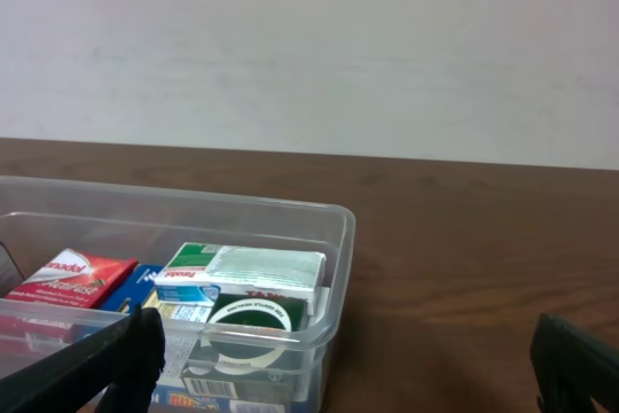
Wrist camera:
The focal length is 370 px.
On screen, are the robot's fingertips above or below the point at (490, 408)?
In the photo, the robot's fingertips are above the point at (490, 408).
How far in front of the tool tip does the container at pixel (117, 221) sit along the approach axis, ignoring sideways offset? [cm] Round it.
Roughly 21 cm ahead of the tips.
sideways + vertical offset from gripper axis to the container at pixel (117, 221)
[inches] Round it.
Move 8 in left and 3 in down.
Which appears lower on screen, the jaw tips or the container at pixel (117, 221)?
The jaw tips are lower in the picture.
